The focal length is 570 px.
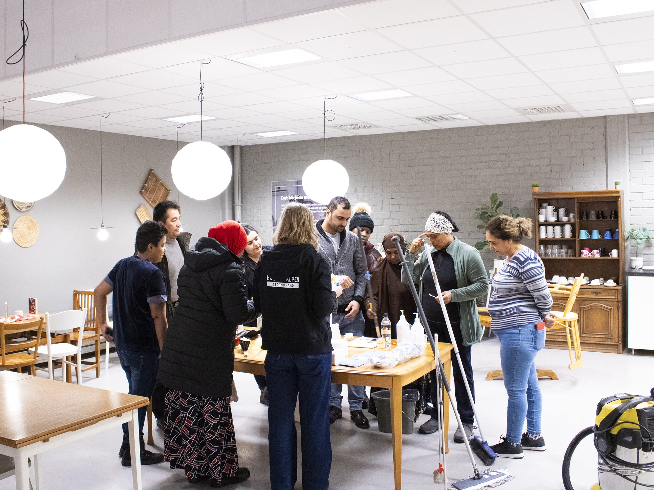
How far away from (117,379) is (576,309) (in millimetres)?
5367

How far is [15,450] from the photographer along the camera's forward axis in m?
2.19

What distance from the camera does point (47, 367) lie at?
6.61m

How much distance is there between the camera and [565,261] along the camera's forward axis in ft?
24.6

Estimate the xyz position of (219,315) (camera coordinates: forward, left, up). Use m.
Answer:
(3.17, 0.60, -0.39)

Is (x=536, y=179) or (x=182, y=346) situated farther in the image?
(x=536, y=179)

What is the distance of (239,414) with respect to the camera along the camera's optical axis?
4.75 meters

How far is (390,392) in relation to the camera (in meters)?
3.43

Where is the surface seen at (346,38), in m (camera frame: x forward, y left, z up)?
(3.96, -0.14, 1.42)

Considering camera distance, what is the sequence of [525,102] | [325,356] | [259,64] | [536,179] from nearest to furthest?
[325,356], [259,64], [525,102], [536,179]

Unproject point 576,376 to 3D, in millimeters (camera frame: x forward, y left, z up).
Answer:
(5753, -2496, -1316)

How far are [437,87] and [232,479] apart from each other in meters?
3.90

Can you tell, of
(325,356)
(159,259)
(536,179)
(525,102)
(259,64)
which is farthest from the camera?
(536,179)

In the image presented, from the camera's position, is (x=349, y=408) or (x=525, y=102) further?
(x=525, y=102)

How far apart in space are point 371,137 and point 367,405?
492 centimetres

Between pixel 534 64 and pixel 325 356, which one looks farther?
pixel 534 64

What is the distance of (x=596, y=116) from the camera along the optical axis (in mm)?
7185

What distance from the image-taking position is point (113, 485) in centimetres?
343

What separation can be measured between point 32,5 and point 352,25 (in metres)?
3.05

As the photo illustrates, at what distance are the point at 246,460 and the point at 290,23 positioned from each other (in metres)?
2.84

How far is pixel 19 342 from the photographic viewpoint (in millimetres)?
6019

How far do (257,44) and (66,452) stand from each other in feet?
10.4

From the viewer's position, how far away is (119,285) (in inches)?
146
